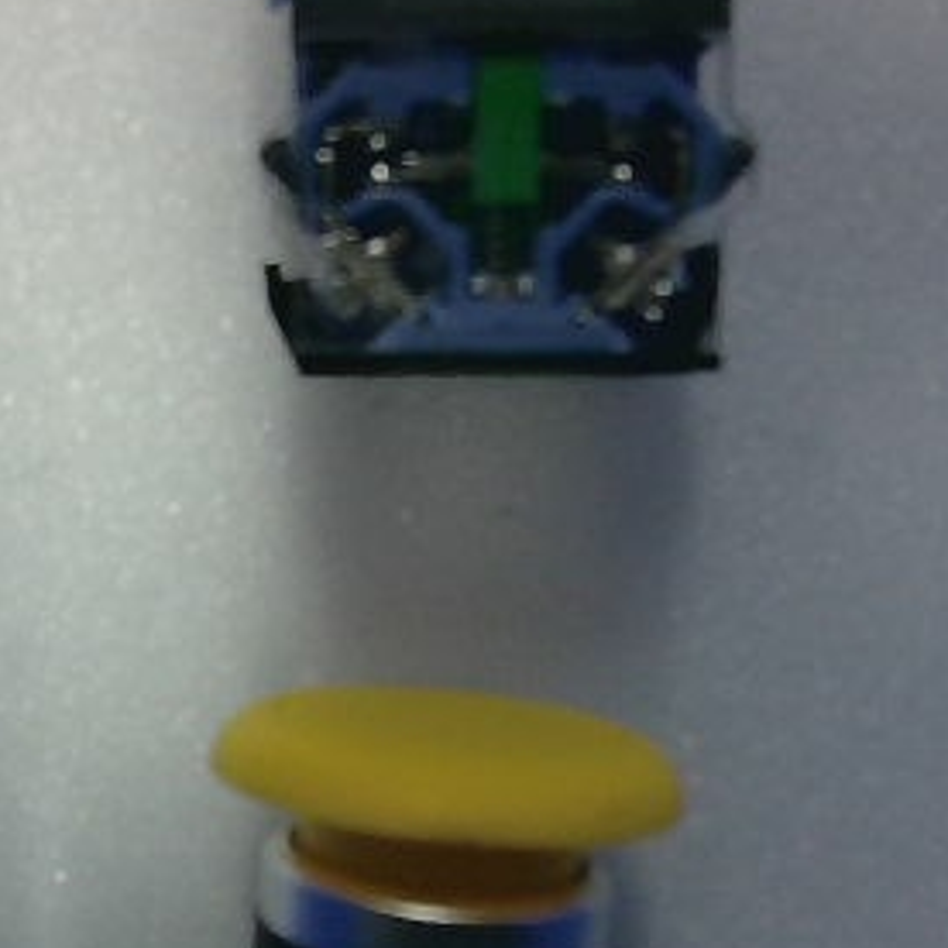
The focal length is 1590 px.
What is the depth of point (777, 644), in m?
0.149
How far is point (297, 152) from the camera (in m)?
0.120
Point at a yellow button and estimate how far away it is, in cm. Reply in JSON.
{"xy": [451, 767], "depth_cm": 12.8}
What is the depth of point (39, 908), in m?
0.154
